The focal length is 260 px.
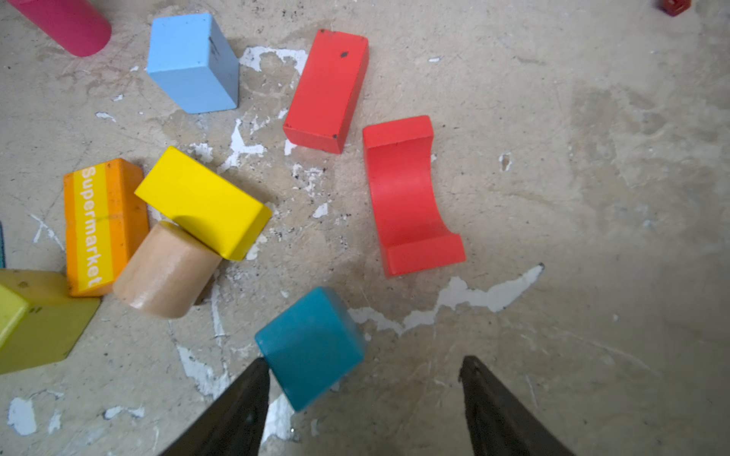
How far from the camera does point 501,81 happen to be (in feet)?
0.484

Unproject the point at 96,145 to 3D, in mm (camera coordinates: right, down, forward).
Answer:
(-152, -43, 146)

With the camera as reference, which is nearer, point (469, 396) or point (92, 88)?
point (469, 396)

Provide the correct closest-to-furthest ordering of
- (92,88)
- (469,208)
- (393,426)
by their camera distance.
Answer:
(393,426) < (469,208) < (92,88)

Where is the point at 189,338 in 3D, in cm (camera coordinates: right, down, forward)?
(-8.3, 4.9, 12.1)

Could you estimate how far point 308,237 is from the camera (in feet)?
0.426

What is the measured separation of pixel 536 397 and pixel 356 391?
0.079m

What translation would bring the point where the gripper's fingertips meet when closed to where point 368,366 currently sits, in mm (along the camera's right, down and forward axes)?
(3, 9, 22)

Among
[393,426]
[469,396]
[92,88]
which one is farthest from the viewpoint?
[92,88]

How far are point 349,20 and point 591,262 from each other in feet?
0.605

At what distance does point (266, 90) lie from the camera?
151 millimetres

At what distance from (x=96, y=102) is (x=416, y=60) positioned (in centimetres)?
19.1

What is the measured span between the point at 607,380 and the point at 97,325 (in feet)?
0.777

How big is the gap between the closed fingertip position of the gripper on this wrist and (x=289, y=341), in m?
0.029

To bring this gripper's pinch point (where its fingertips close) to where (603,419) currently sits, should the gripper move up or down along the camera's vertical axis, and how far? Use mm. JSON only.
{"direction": "down", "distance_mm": 27}

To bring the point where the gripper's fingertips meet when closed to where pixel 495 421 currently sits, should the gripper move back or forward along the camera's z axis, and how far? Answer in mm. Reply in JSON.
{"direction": "back", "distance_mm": 23}

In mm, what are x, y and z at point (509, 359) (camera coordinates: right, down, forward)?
(65, 56, 115)

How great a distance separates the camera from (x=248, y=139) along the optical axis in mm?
144

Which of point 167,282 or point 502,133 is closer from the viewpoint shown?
point 167,282

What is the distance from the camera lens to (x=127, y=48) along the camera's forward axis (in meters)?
0.160

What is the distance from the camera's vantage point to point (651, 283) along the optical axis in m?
0.121

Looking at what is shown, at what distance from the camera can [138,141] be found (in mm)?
146

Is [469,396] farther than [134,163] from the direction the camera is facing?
No

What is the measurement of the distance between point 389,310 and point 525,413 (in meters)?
0.062

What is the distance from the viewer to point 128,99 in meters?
0.152

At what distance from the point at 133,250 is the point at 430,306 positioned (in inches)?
5.58

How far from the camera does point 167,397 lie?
4.55 inches
